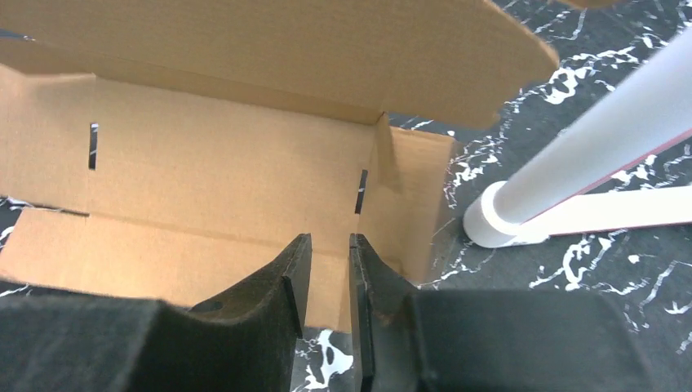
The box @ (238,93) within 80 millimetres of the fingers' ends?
nope
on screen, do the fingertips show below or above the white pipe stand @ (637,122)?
below
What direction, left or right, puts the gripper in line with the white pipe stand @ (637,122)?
right
